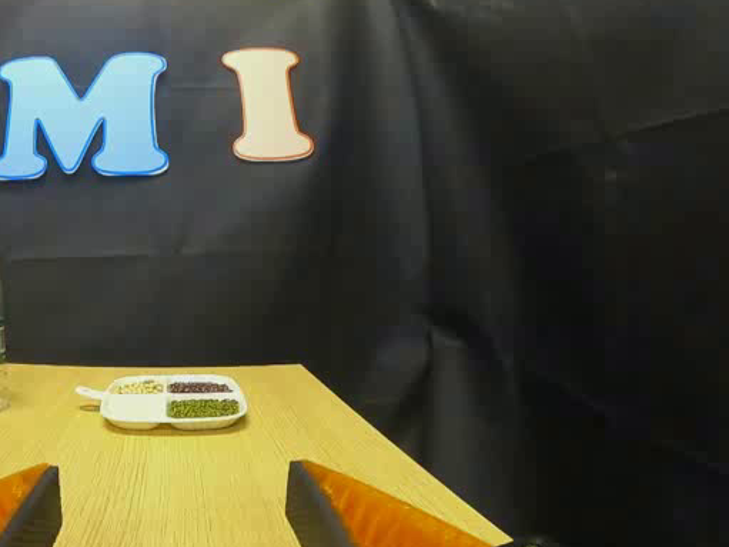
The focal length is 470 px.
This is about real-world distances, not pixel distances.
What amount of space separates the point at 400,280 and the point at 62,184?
0.69m

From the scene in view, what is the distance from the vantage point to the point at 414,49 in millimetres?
898

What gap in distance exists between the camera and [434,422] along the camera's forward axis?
2.945 feet

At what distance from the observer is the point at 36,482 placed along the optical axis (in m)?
0.10

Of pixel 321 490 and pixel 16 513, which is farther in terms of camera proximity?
pixel 321 490

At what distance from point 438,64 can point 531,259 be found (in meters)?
0.46

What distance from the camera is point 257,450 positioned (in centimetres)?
37.5

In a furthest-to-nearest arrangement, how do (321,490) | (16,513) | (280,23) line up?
1. (280,23)
2. (321,490)
3. (16,513)

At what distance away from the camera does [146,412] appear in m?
0.41

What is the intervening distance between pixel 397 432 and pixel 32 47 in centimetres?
120.0

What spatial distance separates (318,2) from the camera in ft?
2.99

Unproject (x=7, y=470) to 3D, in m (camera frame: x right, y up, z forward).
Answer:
(-0.256, -0.180, 0.249)

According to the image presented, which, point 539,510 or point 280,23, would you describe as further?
point 280,23

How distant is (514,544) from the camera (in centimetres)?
8.7

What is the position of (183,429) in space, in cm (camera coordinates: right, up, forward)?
(-16.5, -17.4, 40.4)

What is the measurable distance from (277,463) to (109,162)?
70.2cm

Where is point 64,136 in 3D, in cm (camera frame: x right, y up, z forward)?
(-53.6, 31.0, 71.1)

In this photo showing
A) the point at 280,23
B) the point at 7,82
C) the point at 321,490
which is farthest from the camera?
the point at 280,23

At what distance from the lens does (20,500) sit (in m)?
0.09

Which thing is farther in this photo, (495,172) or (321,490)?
(495,172)

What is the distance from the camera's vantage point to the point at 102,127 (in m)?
0.74

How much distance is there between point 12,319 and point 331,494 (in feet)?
2.71

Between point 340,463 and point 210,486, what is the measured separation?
0.11m
